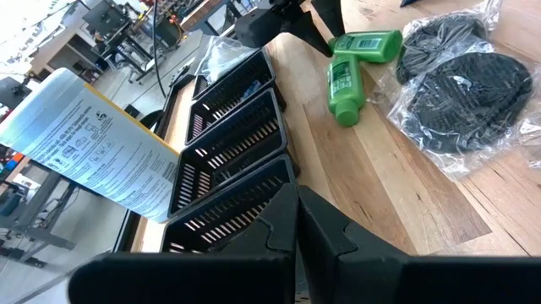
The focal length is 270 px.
How far must the end effector move forward until its tips are level with the green bottle at <374, 46>? (Unit: cm)
Answer:
23.6
Is the green bottle at <374, 46> left or right of the gripper, and by how much? (Unit: cm)
Answer:
10.5 to the right
The green bottle at <374, 46>: how far above or below the gripper axis, as the wrist camera sees it? (Unit: cm)
Answer:
6.6 up
